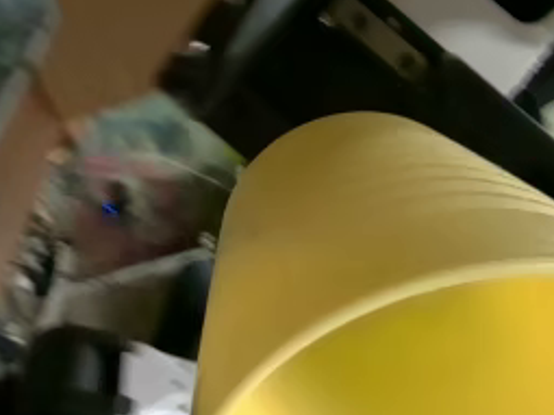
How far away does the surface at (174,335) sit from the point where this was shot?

81.3 in.

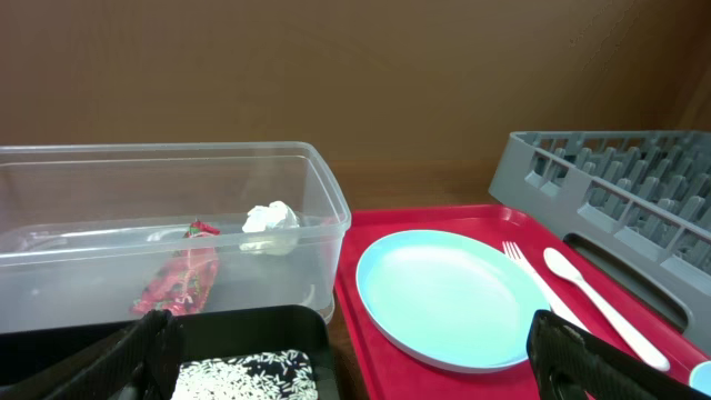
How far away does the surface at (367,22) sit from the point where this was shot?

21.5 in.

